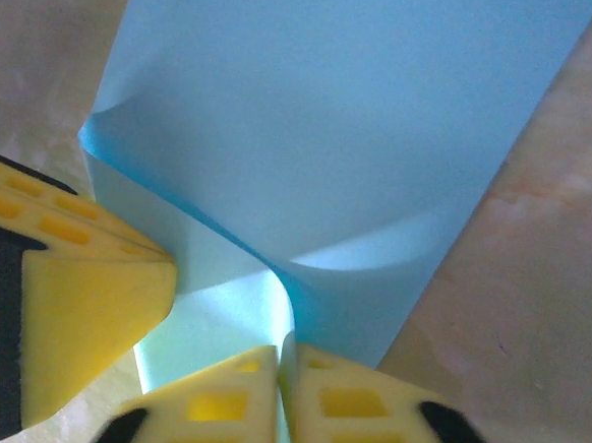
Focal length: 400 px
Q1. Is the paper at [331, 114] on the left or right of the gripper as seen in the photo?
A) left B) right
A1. B

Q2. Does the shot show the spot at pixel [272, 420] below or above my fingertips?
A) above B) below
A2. B

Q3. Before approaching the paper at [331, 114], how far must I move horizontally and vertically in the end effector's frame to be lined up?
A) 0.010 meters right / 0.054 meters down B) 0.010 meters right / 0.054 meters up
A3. B

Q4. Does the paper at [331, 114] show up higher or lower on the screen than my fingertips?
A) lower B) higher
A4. B

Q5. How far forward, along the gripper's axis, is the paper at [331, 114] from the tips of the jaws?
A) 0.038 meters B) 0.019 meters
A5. B

